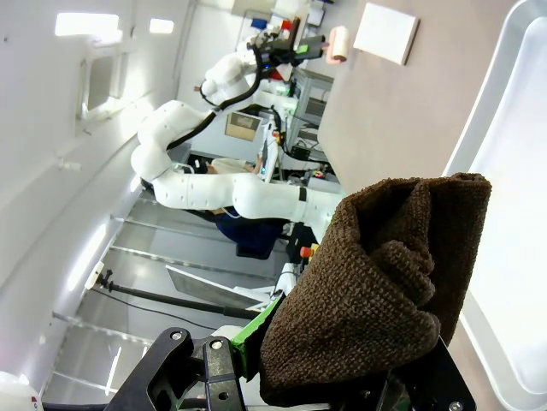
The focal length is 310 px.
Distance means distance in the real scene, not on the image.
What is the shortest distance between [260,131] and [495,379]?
315.4cm

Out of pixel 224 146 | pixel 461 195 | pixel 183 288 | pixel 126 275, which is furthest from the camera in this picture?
pixel 224 146

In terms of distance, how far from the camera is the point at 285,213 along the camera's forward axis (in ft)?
3.160

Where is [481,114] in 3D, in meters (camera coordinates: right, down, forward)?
(0.249, -0.118, 0.302)

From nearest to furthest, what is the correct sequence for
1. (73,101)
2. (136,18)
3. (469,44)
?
(469,44), (73,101), (136,18)

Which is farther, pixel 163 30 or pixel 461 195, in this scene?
pixel 163 30

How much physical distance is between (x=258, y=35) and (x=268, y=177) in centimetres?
158.5

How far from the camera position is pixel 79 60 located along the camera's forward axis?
1.993 m

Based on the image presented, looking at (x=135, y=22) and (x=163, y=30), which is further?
(x=163, y=30)

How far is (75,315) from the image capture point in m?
2.733

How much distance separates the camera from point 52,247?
2.295 m

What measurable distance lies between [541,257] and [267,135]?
284.0 centimetres

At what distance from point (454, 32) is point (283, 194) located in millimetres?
661

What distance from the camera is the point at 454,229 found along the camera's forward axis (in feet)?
0.340

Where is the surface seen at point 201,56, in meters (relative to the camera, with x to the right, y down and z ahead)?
(-1.374, -2.975, 5.364)

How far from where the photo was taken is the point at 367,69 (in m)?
0.720

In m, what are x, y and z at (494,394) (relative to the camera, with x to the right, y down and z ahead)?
(0.223, 0.182, 0.218)

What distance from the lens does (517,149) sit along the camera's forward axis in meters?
0.260

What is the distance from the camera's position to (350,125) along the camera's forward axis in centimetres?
77.5

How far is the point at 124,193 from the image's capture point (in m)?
4.048

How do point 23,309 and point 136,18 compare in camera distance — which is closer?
point 23,309

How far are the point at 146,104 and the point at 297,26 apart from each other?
2888 millimetres

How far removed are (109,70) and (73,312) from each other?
8.292 ft
